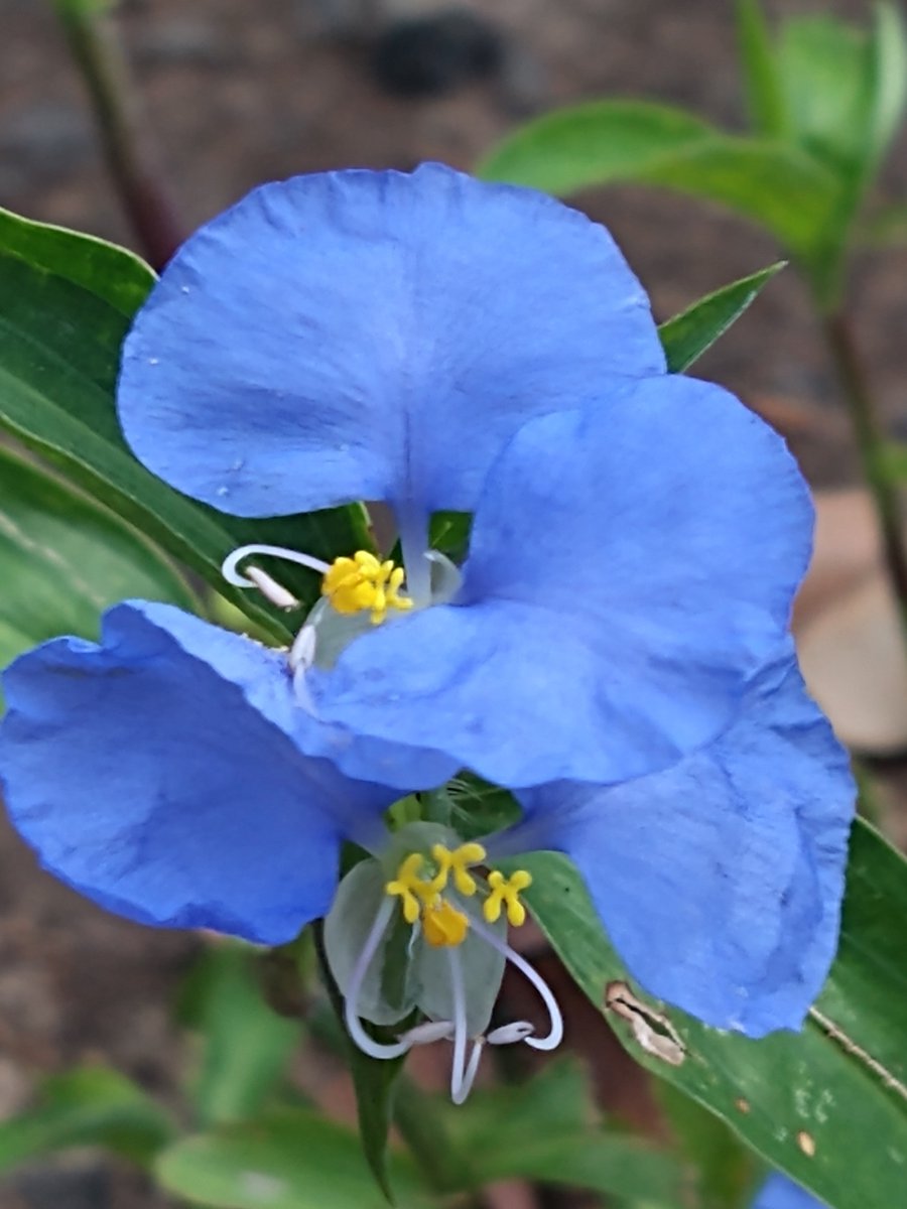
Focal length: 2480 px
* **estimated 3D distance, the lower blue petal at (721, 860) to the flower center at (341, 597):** 1.4 centimetres
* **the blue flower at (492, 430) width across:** 2.1 centimetres
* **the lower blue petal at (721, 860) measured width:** 1.0 centimetres
